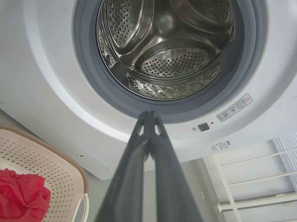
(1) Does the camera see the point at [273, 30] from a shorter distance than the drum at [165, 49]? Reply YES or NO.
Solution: YES
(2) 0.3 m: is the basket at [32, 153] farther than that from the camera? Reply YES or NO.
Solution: YES
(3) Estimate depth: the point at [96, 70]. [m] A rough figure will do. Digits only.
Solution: 0.33
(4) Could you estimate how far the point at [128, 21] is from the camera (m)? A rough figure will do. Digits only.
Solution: 0.60
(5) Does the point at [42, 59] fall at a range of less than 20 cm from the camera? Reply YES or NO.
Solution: NO
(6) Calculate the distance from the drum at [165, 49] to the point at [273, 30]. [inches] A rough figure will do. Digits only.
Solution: 18
